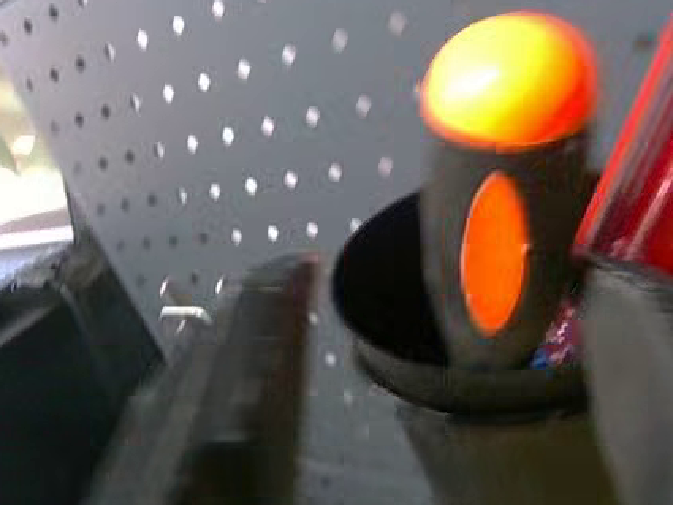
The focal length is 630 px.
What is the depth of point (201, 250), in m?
0.316
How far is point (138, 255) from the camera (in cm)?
34.4
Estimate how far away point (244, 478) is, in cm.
7.2
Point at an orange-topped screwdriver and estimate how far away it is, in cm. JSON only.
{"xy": [509, 87], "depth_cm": 8.8}
